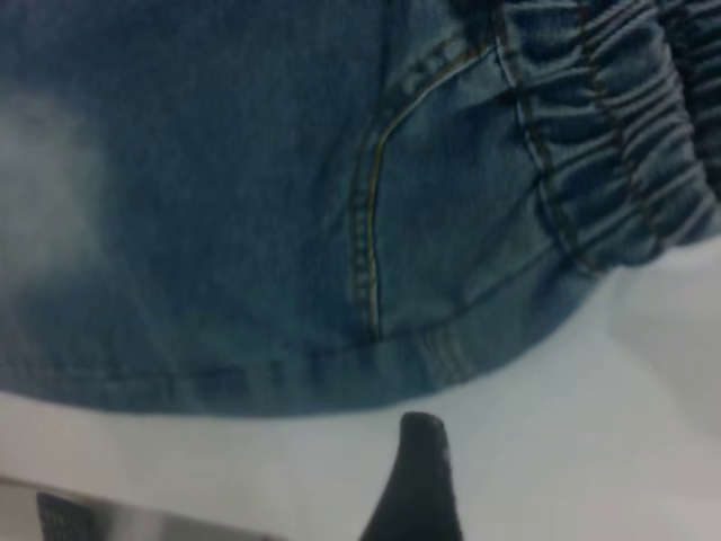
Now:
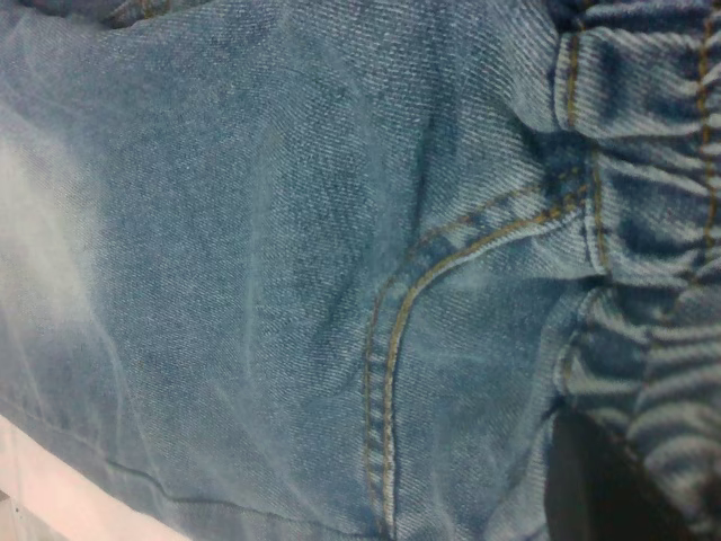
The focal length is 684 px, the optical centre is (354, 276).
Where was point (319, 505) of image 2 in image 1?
[319, 333]
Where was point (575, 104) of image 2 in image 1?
out of view
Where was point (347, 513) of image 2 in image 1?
[341, 332]
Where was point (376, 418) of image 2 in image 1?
[361, 248]
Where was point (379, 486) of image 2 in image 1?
[365, 298]
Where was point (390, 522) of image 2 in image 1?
[376, 322]
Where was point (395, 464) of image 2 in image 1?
[378, 278]
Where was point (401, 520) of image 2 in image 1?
[384, 319]
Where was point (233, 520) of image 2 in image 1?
[243, 383]
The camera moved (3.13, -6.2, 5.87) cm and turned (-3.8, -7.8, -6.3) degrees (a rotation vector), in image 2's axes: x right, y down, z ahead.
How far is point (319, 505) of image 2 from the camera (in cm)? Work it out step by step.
Same point in image 1: (319, 333)
Lens distortion: small
Without the rotation = (319, 333) rotated by (3.8, 7.8, 6.3) degrees = (409, 289)
Shift in y = 289 - 505 = -216 px
Pixels from centre = 289 - 276 = 13 px
Depth = (focal length * move down - pixels from centre * move ahead) / shift = (684 * (-6.2) - 13 * 5.87) / (-216) = (-4240.8 - 76.31) / (-216) = -4317.11 / (-216) = 20.0 cm
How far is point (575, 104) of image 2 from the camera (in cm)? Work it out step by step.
Same point in image 1: out of view, so can't triangulate
Depth: about 12.0 cm
